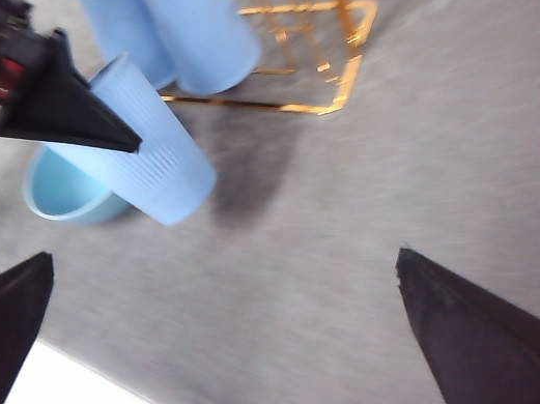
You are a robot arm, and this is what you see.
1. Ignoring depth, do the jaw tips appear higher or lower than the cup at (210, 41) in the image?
Lower.
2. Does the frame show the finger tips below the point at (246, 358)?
No.
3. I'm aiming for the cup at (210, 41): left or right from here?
Left.
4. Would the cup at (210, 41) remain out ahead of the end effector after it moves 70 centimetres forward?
No.
